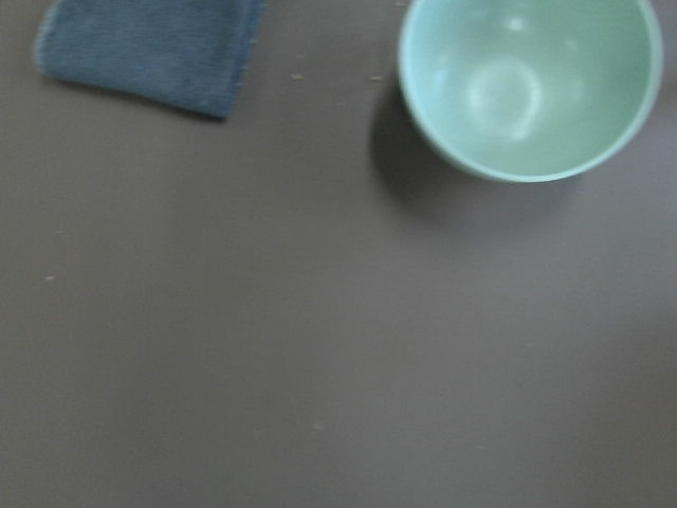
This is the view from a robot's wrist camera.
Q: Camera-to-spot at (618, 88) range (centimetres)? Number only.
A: 27.4
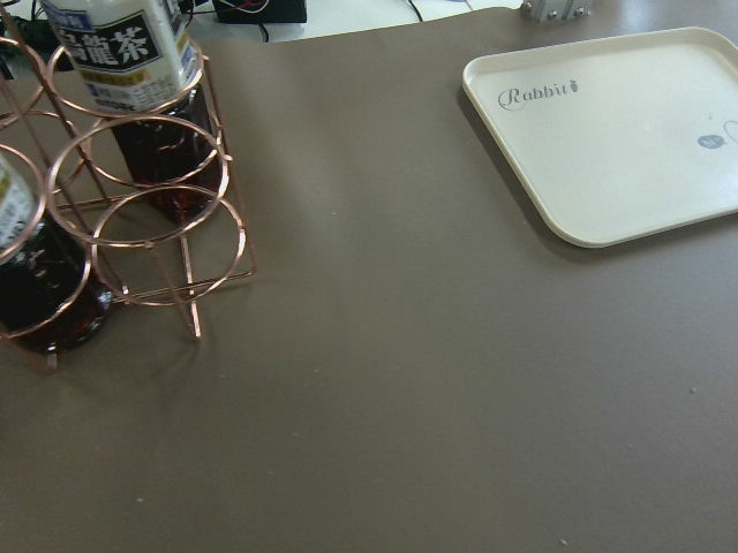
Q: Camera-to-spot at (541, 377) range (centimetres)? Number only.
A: 35.6
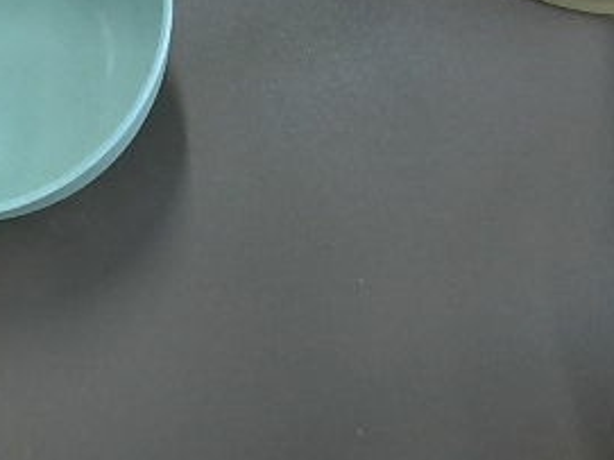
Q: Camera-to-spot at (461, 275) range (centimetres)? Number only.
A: 36.1
